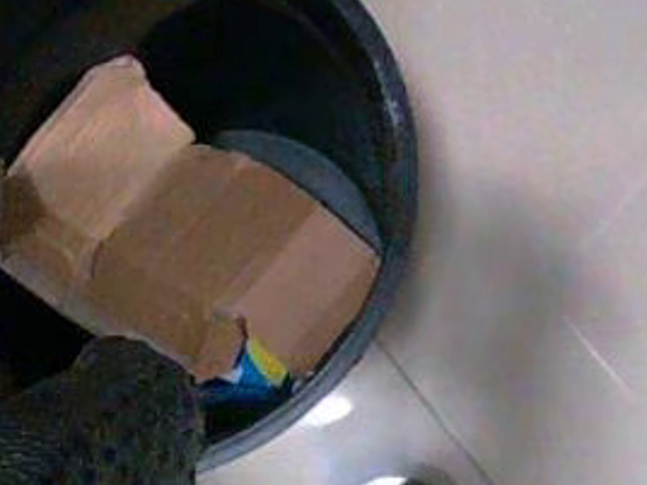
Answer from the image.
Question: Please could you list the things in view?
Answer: Dark round bin, brown cardboard, blue and yellow item, dark textured object, pale tiled floor.

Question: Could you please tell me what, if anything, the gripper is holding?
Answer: Nothing that can be clearly seen.

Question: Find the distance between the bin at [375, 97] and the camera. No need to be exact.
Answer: 43 centimetres

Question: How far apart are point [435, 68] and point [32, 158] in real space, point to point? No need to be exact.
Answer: 26 centimetres

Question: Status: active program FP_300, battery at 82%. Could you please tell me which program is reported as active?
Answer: The active program is FP_300.

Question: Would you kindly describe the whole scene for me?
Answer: The view looks down into a dark, round container with an opened-out piece of brown cardboard inside, along with a bit of blue and yellow material. A dark, textured object reaches in at the lower left. Around the container is a pale, shiny tiled floor with shadows and bright reflections.

